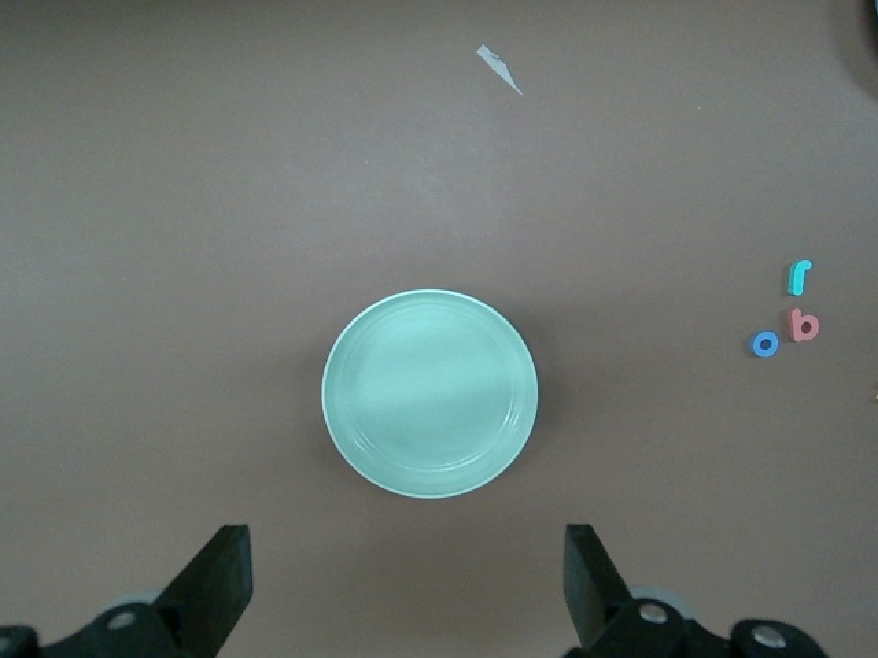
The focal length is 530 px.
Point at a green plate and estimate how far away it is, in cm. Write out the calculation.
Position in the image: (431, 376)
Edges: (323, 393), (537, 393)
Apparent size = 537 - 323 = 214 px
Actual size ≈ 19.8 cm
Depth = focal length · actual size / apparent size = 530 · 19.8 / 214 = 49.0 cm
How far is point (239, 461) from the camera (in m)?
0.522
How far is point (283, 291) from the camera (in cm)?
49.7
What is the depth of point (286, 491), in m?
0.527
